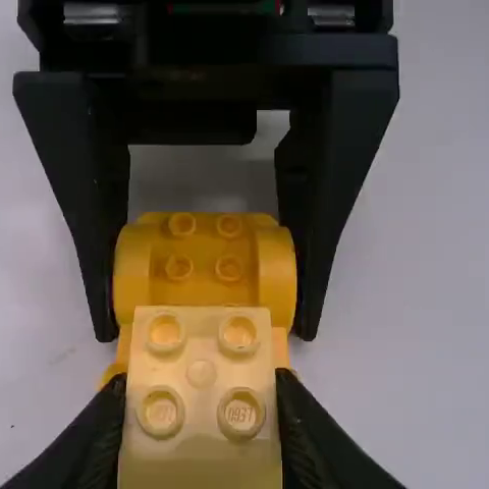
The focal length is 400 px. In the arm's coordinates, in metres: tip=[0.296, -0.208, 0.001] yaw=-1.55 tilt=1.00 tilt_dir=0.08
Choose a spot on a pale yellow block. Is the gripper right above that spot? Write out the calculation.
Pale yellow block: at (201, 379)
Going straight down, the gripper lands at: (202, 392)
Gap right in the picture ≈ 0.001 m
Gap up in the picture ≈ 0.000 m
Picture right, in the arm's axes = (cos(yaw), sin(yaw)) = (cos(-1.55), sin(-1.55)) = (0.021, -1.000)
Picture up, in the arm's axes = (-sin(yaw), cos(yaw)) = (1.000, 0.021)
Move = gap right · picture right + gap up · picture up = 0.001 · (0.021, -1.000) + 0.000 · (1.000, 0.021) = (0.000, -0.001) m
Target = tip + move = (0.296, -0.208) + (0.000, -0.001) = (0.296, -0.209) m
Distance to move = √(0.000² + (-0.001)²) = 0.001 m
Lined up (within 0.02 m)? 0.001 < 0.02, so yes
